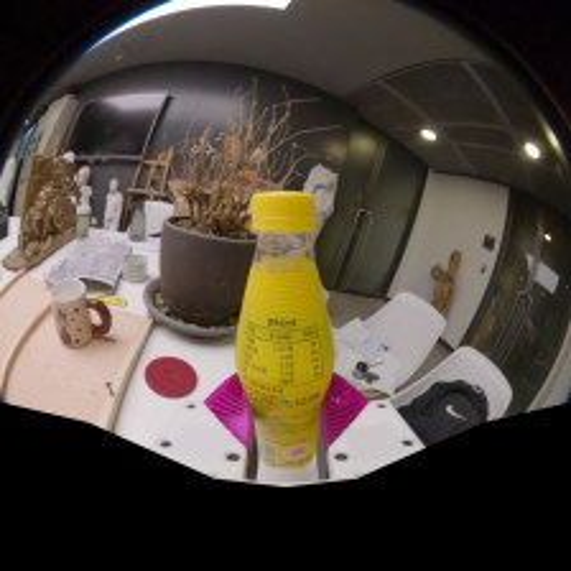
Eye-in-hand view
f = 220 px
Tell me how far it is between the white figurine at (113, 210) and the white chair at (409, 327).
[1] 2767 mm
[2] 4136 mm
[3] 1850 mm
1
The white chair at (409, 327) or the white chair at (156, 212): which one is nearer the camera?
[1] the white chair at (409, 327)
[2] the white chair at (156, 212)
1
